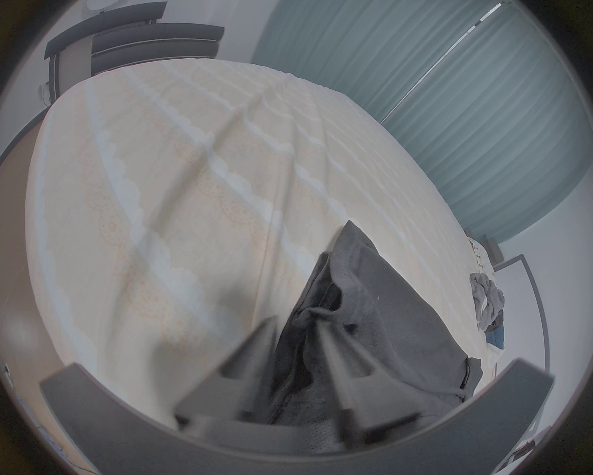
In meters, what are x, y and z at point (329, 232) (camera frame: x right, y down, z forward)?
(0.031, -0.005, 0.143)

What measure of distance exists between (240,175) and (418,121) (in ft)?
5.218

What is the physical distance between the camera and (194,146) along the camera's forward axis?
0.354 feet

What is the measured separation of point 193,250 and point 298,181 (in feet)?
0.371

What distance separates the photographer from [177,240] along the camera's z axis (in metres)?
0.080

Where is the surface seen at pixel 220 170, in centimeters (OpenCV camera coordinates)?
(-5.9, -5.3, 11.5)

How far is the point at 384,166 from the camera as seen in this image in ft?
1.080

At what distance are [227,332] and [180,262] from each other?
0.045 m

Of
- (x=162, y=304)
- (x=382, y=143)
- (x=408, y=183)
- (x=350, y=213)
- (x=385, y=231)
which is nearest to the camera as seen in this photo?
(x=162, y=304)

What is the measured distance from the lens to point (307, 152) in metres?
0.180

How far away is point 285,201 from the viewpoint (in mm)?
133

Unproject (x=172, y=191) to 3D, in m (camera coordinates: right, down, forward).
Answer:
(-0.081, -0.030, 0.087)

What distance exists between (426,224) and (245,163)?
0.398 metres

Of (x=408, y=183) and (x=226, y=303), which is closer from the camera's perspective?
(x=226, y=303)

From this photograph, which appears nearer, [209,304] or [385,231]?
[209,304]

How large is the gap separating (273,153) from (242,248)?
108mm

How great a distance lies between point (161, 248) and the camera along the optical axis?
73 mm

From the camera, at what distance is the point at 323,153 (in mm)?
196

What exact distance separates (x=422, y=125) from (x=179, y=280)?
65.77 inches

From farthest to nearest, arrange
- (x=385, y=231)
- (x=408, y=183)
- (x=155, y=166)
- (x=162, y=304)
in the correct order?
(x=408, y=183) > (x=385, y=231) > (x=155, y=166) > (x=162, y=304)

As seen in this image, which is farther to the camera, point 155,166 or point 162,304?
point 155,166

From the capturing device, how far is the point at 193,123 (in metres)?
0.119

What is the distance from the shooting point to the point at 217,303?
0.076 metres
